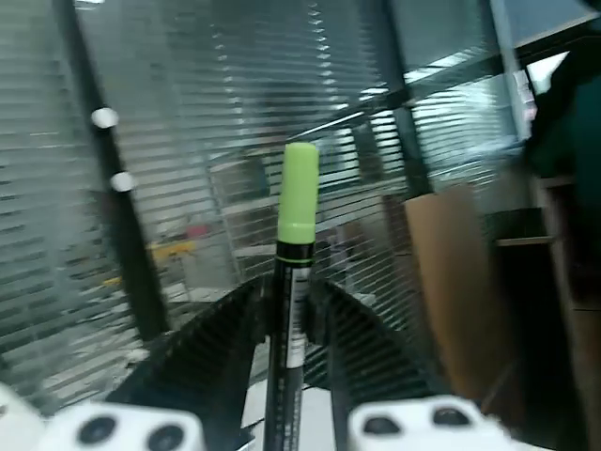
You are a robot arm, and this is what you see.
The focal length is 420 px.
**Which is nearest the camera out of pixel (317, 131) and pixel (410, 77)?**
Pixel (317, 131)

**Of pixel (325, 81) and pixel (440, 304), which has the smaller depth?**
Pixel (325, 81)

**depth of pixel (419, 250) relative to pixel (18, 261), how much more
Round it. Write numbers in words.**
Twenty-three inches

